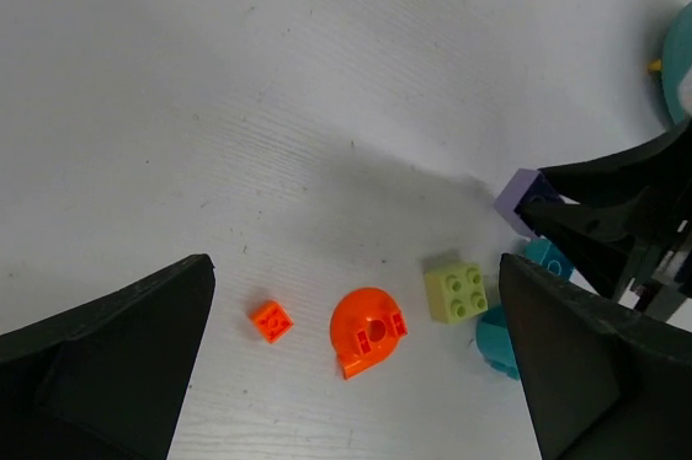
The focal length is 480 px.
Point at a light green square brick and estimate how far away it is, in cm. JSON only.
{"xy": [454, 285], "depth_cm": 30.1}
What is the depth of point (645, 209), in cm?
19.0
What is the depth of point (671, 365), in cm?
6.4
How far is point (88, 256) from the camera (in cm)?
22.6
